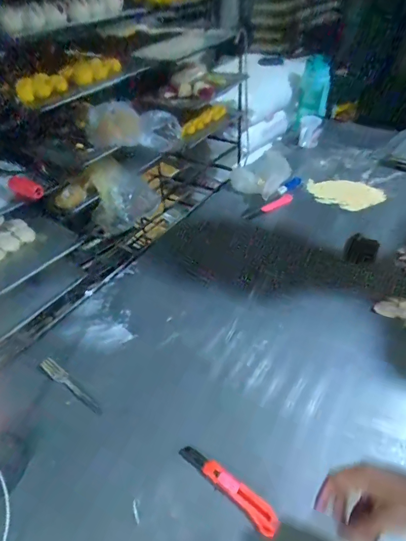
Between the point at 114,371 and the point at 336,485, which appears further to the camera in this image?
the point at 114,371

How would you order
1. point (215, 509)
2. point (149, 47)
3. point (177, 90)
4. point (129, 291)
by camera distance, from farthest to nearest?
point (149, 47) → point (177, 90) → point (129, 291) → point (215, 509)

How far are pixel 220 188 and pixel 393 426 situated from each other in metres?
0.86

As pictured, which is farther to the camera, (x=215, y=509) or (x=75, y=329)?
(x=75, y=329)

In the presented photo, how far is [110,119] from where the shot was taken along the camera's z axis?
792 millimetres

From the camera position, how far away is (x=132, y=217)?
2.825 ft

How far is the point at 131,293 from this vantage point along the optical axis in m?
0.90

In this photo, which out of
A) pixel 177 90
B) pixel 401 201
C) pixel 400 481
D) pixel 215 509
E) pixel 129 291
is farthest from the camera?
pixel 401 201

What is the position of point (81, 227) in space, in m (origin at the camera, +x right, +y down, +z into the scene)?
(-0.291, -0.103, 0.875)

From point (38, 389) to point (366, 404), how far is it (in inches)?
23.98

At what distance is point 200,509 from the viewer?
537 millimetres

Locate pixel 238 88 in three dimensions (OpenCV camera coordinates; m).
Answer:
(0.109, -0.564, 1.132)

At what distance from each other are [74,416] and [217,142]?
0.98 m

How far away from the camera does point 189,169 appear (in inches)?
55.14

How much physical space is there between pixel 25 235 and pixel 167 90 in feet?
1.90

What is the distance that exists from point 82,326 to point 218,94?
812 millimetres

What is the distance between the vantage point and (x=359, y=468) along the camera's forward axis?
459 millimetres

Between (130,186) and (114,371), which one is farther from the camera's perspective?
(130,186)

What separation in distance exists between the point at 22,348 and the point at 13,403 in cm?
11.9

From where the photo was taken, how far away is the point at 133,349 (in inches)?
30.86

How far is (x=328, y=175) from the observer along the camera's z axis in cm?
120.0

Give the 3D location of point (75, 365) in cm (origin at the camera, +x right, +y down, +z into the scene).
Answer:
(-25.7, 19.1, 73.7)

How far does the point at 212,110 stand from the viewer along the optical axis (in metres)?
1.19
